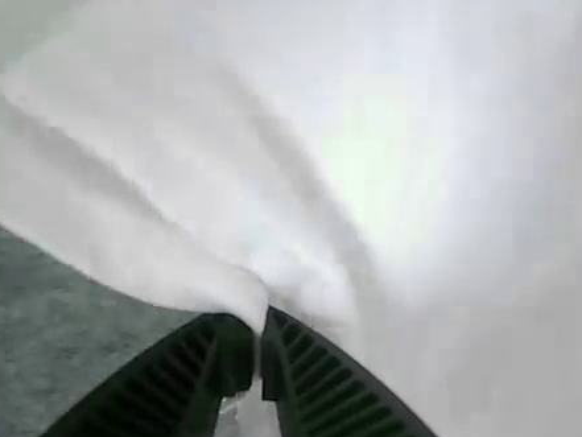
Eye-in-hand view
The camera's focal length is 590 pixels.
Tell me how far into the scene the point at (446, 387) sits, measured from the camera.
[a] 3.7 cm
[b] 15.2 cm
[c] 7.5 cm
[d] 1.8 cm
[b] 15.2 cm
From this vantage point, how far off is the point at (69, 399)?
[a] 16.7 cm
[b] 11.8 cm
[a] 16.7 cm
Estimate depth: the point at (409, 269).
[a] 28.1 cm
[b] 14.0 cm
[b] 14.0 cm
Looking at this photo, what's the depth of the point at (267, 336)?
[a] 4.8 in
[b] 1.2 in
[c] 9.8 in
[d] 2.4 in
[a] 4.8 in
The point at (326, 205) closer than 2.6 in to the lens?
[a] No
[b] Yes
[a] No
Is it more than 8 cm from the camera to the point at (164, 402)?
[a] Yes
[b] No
[a] Yes
